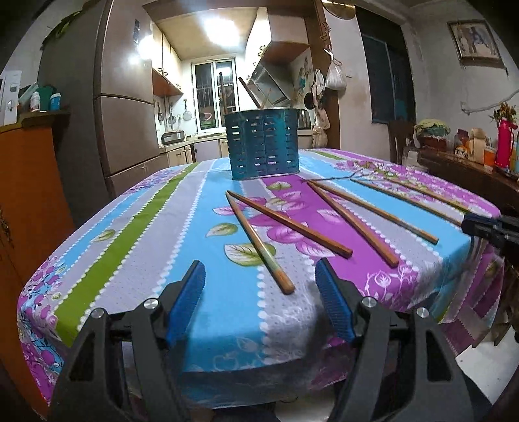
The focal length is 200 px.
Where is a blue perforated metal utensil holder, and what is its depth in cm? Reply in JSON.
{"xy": [262, 138], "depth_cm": 37.0}
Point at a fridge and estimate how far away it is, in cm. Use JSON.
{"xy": [107, 148], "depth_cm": 58.7}
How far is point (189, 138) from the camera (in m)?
2.98
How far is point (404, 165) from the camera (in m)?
1.42
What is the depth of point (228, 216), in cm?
24.0
